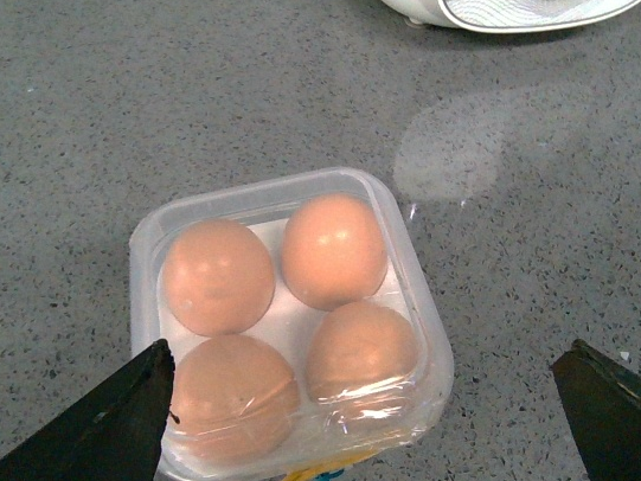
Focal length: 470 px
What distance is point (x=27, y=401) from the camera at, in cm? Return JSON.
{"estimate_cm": 18.7}
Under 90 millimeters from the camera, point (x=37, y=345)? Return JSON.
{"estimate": false}
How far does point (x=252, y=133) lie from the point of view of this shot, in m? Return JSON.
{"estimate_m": 0.273}
